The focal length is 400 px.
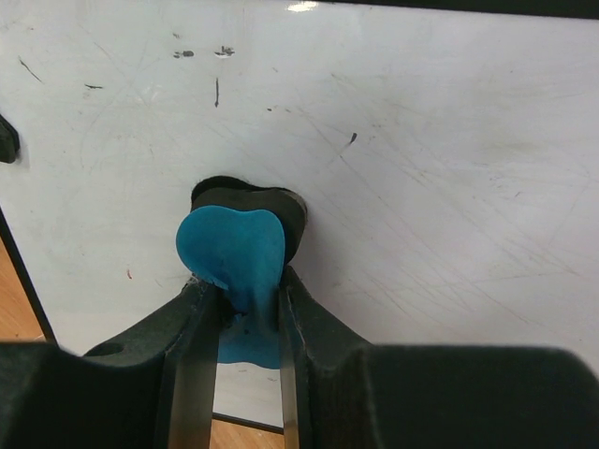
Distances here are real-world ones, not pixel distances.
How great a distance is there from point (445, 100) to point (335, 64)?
0.030m

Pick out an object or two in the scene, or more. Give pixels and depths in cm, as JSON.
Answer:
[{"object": "blue eraser", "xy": [234, 251], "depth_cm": 11.4}]

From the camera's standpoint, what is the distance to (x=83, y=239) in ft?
0.514

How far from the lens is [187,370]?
77 millimetres

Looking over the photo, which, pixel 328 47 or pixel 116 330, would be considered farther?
pixel 116 330

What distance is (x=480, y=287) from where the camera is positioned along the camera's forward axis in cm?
13.4

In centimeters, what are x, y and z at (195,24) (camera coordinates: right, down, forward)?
(-2.8, -5.4, 10.6)

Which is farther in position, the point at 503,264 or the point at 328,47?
the point at 503,264

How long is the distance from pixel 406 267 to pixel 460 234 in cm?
2.0

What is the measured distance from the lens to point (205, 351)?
10.0 cm

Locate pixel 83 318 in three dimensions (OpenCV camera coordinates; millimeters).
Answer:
(-104, 45, 185)

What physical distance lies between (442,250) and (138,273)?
0.117m

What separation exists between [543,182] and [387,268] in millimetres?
50

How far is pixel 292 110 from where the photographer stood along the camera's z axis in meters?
0.114

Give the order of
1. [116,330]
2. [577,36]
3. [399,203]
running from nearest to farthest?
1. [577,36]
2. [399,203]
3. [116,330]

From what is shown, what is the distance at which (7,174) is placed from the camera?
144 millimetres

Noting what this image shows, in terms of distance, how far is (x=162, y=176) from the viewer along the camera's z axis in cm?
13.4

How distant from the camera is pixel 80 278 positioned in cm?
17.0
